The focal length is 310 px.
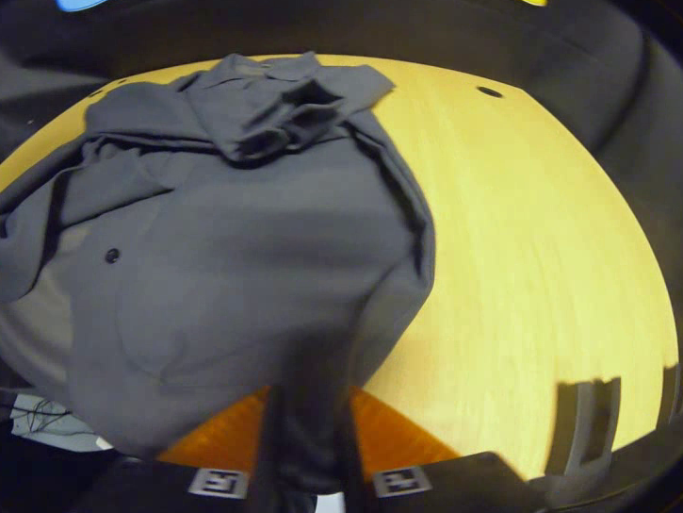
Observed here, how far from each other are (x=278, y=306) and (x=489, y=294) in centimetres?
13.2

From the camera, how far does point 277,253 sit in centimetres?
18.2

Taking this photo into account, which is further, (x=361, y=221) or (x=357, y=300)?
(x=361, y=221)

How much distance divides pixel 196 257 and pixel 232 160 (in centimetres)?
11.2

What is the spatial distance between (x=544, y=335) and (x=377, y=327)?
0.385 ft

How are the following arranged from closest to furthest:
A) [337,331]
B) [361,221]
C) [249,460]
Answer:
[249,460] → [337,331] → [361,221]

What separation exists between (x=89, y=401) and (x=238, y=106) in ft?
0.984

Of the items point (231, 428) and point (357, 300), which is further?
point (357, 300)

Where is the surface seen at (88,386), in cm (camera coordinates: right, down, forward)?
(-14.2, 8.5, 11.1)

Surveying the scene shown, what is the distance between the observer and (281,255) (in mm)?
181

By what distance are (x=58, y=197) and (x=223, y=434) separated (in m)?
0.261

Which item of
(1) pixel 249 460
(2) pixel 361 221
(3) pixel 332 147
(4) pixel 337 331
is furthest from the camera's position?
(3) pixel 332 147

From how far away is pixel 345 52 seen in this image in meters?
0.526

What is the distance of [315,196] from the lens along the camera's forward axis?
8.42 inches

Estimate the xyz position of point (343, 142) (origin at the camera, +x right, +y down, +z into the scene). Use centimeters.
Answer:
(0.4, -11.9, 26.2)

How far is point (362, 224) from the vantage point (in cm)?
20.1

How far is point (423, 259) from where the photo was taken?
0.599 feet

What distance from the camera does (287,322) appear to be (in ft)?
0.511

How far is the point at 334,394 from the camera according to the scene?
13.0cm

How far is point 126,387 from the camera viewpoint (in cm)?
11.8

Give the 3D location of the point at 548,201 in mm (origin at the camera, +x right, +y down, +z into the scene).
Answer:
(212, -64, 249)

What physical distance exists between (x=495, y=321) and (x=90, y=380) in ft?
0.809

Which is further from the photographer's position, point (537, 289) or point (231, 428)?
point (537, 289)
